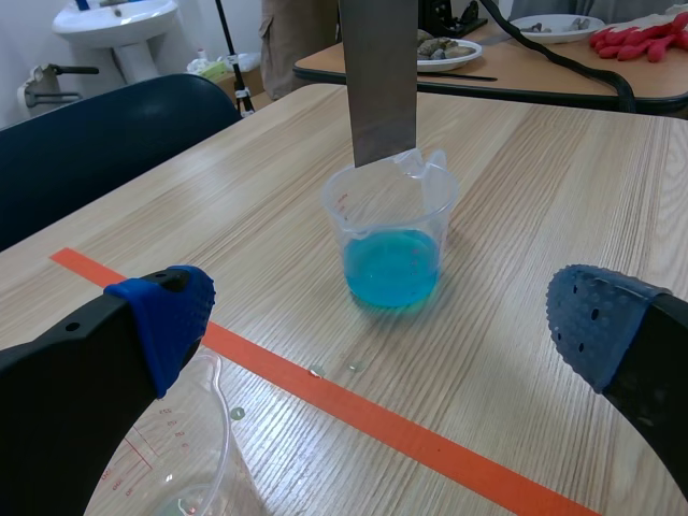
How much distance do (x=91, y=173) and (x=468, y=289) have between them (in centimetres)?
53.4

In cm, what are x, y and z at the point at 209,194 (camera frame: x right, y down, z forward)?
(-16.1, -8.5, 49.3)

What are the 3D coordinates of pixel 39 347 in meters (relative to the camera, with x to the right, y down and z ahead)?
(-0.050, 0.013, 0.068)

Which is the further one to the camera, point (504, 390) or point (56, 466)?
point (504, 390)

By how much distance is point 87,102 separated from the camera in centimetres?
58.5

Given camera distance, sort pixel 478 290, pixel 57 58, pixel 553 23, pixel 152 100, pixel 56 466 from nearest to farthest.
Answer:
1. pixel 56 466
2. pixel 478 290
3. pixel 152 100
4. pixel 553 23
5. pixel 57 58

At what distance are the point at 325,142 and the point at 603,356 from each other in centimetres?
52.6

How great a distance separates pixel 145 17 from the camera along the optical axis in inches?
74.79

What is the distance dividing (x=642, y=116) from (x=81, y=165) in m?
0.741

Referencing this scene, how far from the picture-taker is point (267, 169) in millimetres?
526

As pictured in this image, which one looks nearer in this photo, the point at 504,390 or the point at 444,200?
the point at 504,390

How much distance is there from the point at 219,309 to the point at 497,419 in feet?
0.732

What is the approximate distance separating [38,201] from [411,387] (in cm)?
52.9

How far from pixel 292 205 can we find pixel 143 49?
2.133 metres

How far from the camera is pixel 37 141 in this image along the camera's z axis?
53.7 centimetres

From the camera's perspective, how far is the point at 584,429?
23.7 cm

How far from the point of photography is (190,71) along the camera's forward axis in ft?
6.642

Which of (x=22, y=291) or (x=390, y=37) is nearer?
(x=390, y=37)

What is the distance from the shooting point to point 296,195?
470mm

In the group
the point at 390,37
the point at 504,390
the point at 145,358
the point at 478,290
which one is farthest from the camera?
the point at 478,290

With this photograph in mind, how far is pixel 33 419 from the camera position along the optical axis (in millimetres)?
67

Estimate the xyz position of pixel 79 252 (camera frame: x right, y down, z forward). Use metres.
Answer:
(-0.276, -0.015, 0.431)

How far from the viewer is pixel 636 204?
0.391 metres
